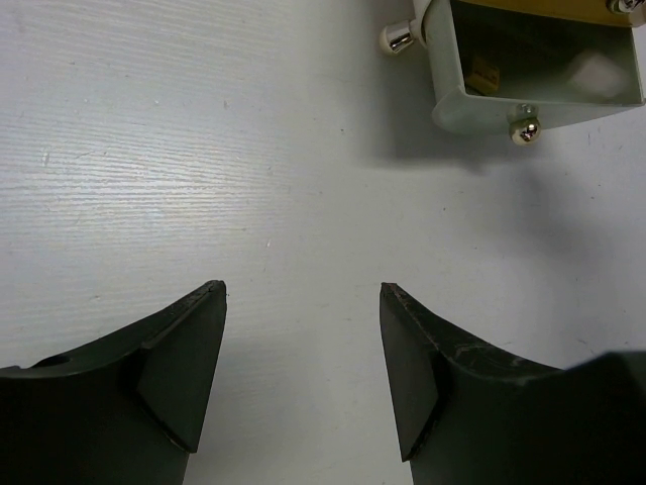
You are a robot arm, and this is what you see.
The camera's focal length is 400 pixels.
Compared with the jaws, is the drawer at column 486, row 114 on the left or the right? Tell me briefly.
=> The drawer at column 486, row 114? right.
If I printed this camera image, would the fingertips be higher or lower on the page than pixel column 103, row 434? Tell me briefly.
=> In the camera image, the fingertips appear higher than pixel column 103, row 434.
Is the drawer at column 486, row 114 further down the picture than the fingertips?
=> No.
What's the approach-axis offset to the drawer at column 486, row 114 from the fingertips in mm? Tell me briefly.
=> That'd be 163 millimetres.
